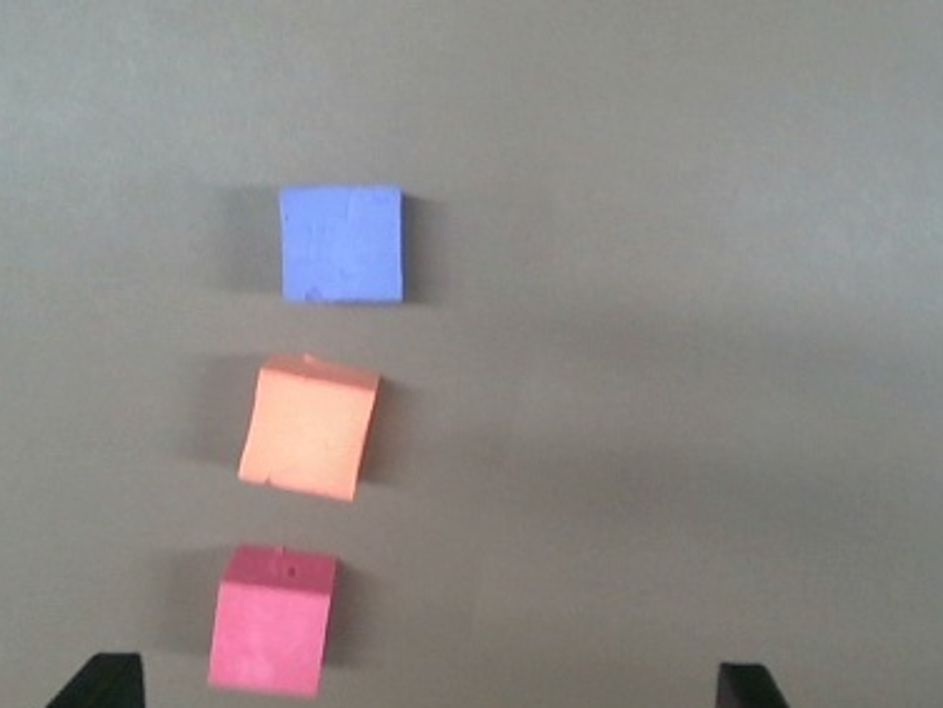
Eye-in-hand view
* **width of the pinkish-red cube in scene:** 0.059 m.
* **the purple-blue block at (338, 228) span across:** 0.060 m.
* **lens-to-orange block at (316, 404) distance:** 0.510 m.
